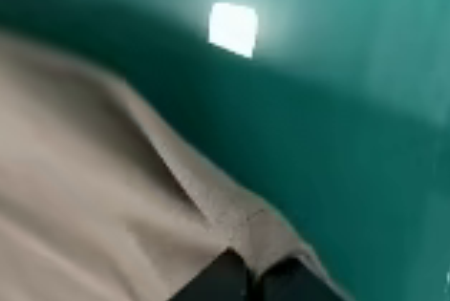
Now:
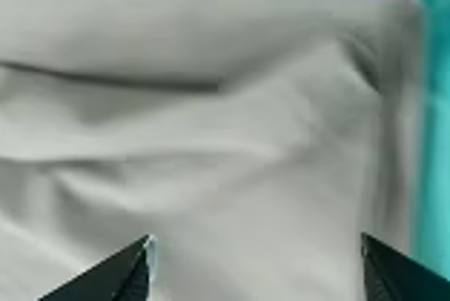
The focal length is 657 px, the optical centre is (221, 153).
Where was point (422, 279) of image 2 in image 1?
on the gripper
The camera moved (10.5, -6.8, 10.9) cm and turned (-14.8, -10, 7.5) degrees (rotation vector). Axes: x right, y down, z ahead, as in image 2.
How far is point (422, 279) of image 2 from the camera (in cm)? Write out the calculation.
Same point in image 1: it moves with the camera, so can't triangulate
Depth by eye ~ 13.5 cm
